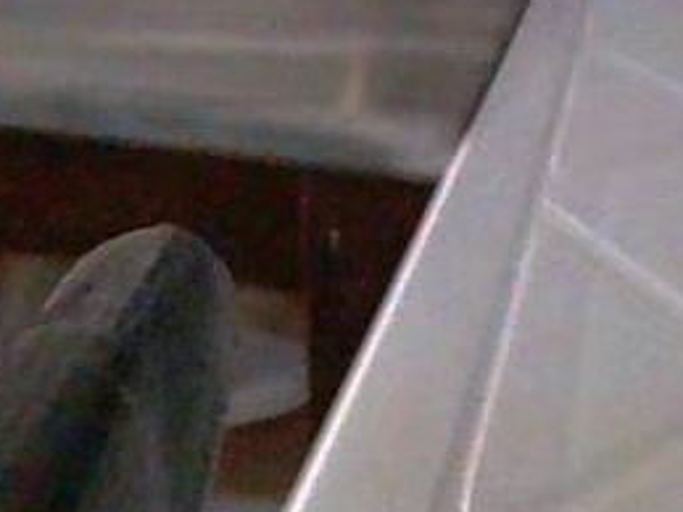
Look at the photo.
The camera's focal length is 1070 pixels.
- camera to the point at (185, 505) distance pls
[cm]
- Estimated at 8.9 centimetres.
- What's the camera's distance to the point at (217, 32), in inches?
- The camera is 16.4 inches from the point at (217, 32).
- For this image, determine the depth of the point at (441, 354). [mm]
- Looks like 238 millimetres.
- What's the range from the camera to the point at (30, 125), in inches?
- It's about 15.1 inches away.
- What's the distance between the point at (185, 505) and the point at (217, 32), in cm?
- I get 34.7 centimetres.
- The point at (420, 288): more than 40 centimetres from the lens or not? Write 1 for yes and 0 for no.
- 0
